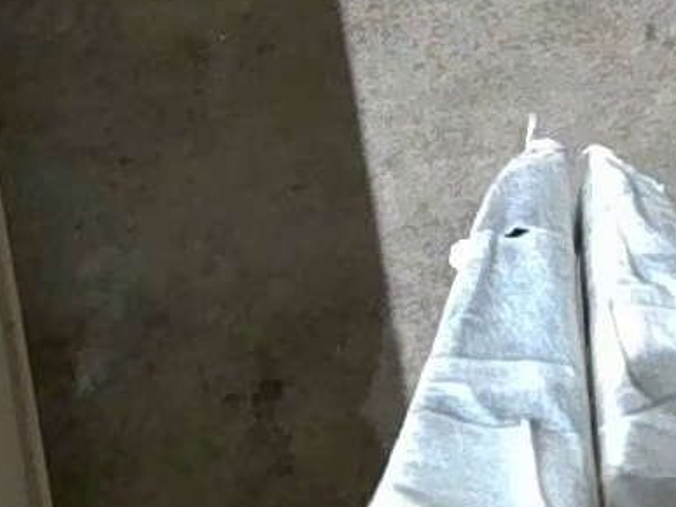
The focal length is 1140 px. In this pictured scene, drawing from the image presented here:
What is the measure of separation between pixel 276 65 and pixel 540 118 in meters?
0.139

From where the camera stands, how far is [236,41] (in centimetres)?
59.3

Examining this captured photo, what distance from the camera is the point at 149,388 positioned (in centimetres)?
60.1

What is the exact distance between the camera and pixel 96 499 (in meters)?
0.605

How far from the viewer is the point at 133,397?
602 mm

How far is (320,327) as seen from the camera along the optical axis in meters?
0.587

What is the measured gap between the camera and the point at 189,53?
0.596m

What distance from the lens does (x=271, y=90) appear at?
0.590 metres

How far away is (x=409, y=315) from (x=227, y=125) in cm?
13.6

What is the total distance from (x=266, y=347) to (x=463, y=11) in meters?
0.200

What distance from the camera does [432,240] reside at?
57.8 cm

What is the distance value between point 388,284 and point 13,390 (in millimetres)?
219

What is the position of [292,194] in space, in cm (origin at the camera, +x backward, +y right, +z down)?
(-58.9, -2.2, -3.0)

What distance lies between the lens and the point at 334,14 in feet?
1.919

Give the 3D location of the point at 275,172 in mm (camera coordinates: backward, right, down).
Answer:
(-590, -31, -42)

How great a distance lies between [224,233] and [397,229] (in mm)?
90

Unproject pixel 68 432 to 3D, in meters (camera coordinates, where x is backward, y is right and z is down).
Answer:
(-0.607, -0.138, 0.093)
